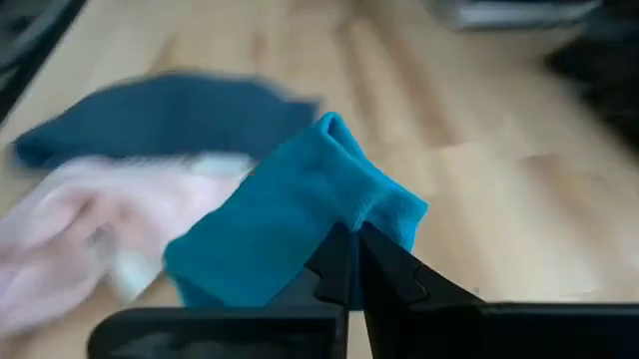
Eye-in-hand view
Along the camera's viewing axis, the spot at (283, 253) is eleven centimetres out.
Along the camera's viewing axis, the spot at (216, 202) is twenty-three centimetres out.
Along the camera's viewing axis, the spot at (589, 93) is thirty-three centimetres out.
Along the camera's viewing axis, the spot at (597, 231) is twenty-four centimetres out.
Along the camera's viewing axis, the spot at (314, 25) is forty-four centimetres out.
